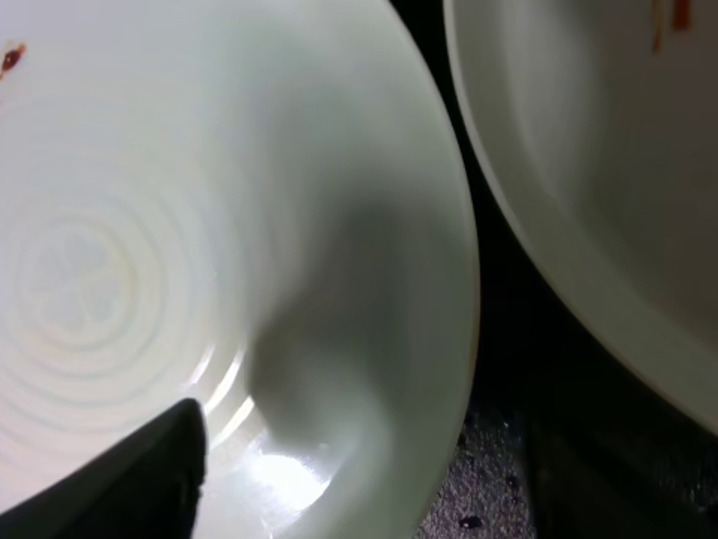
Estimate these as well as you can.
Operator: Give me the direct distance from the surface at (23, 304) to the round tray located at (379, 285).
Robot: 8.7 centimeters.
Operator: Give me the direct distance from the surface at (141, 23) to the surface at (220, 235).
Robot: 4.9 centimeters.
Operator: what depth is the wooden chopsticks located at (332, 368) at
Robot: Not in frame.
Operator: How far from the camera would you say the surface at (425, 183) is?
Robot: 9.2 centimeters.
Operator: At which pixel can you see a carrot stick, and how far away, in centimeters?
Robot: Not in this picture.
